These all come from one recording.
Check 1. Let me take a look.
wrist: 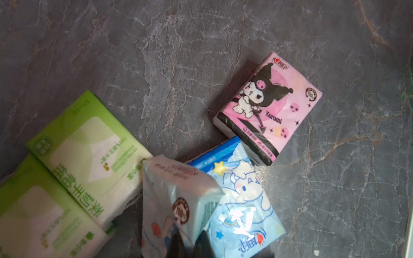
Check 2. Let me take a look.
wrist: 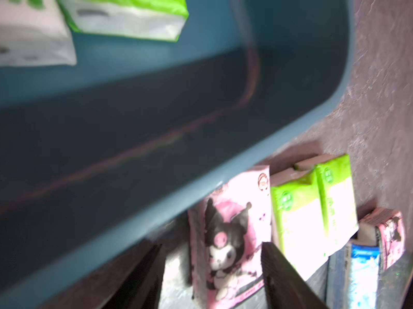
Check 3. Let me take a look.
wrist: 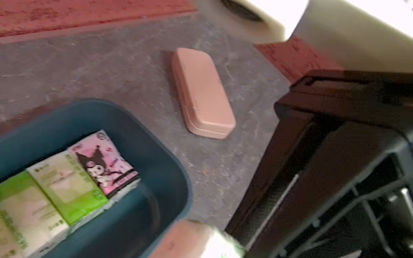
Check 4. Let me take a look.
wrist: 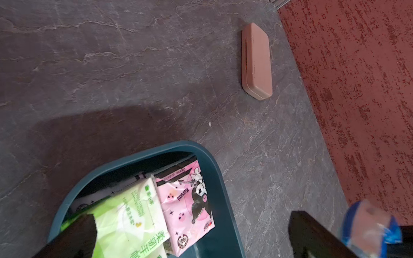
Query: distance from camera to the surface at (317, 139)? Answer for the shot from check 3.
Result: About 5.9 in
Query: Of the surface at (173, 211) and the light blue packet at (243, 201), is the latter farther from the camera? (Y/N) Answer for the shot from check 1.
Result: Y
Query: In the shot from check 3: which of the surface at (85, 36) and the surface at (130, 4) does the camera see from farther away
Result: The surface at (130, 4)
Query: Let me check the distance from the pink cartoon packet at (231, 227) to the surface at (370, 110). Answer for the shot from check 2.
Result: About 10.9 in
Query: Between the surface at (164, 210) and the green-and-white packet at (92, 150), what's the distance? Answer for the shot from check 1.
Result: About 2.4 in
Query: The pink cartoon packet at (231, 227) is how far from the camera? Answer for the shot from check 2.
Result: About 3.8 in
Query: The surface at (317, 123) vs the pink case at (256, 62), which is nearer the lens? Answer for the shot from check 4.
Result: The pink case at (256, 62)
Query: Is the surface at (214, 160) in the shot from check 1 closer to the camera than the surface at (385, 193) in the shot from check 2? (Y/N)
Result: Y
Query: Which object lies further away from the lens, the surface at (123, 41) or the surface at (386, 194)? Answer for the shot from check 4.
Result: The surface at (386, 194)
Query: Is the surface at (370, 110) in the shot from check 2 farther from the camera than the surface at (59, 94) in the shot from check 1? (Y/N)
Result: Y
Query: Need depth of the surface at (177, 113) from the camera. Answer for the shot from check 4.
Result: About 11.6 in
